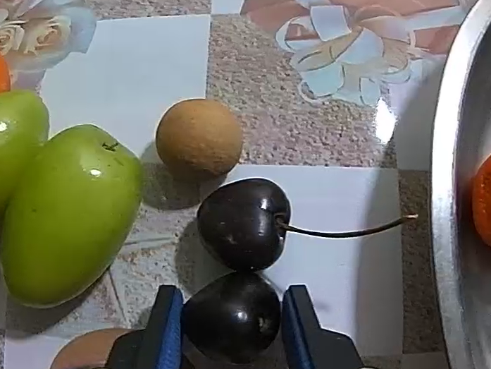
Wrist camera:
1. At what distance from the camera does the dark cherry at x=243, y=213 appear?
0.118 meters
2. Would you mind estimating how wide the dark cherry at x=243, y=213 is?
0.023 meters
